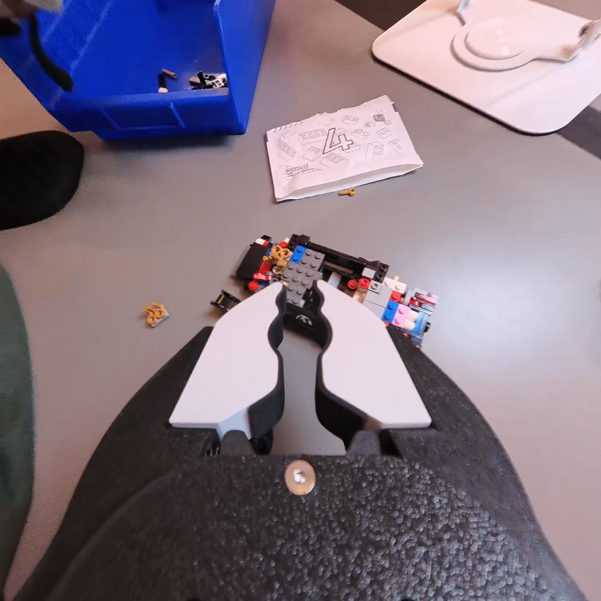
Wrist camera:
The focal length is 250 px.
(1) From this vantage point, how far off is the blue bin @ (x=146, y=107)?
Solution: It's about 24.7 cm away.
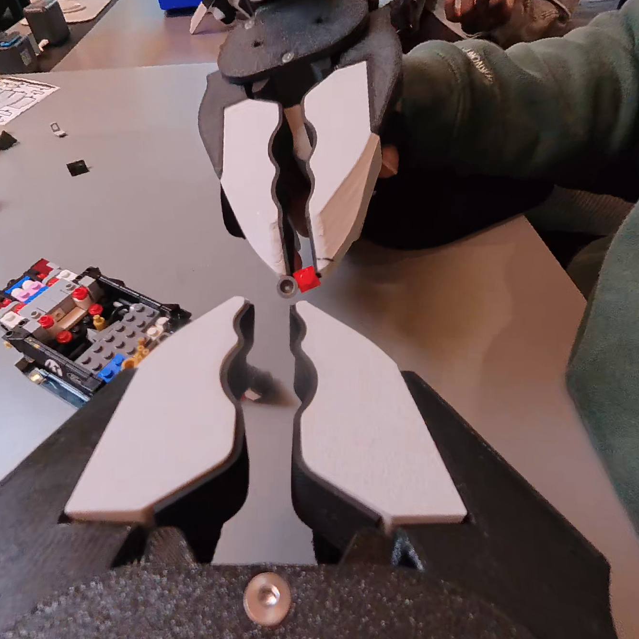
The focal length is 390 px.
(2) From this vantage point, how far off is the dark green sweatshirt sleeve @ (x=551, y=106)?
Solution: It's about 29.3 cm away.
